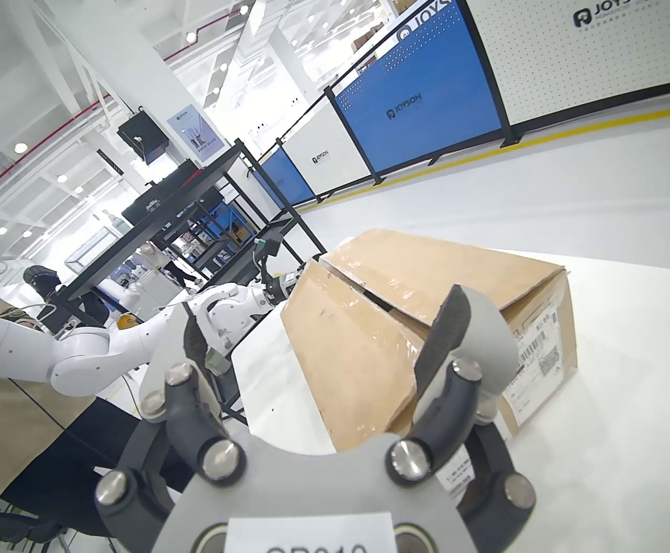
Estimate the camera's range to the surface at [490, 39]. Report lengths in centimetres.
148.0 cm

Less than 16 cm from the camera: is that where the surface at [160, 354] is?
Yes

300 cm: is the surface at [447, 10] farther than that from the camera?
No

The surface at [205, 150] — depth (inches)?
131.9 in

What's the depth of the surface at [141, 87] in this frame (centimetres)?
290.3 cm

